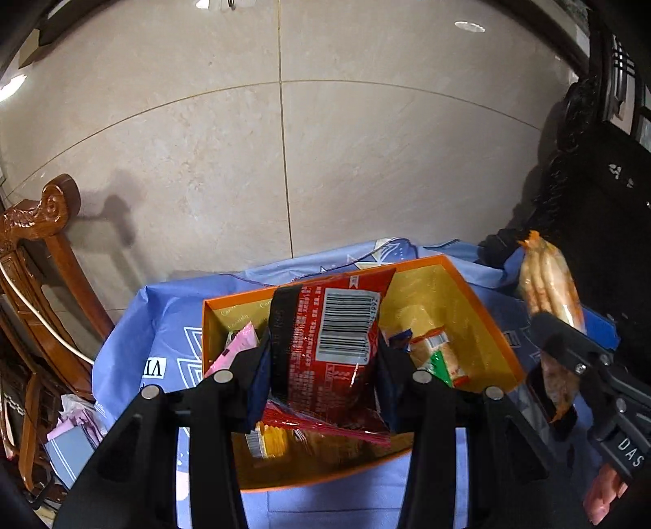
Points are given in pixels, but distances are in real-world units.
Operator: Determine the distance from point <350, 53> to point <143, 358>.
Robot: About 54.1 cm.
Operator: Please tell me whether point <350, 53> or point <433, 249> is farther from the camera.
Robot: Point <433, 249>.
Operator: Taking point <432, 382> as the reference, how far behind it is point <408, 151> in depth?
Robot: About 26.1 cm.
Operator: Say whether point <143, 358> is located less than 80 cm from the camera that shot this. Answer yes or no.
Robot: Yes.
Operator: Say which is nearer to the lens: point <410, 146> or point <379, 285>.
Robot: Point <379, 285>.
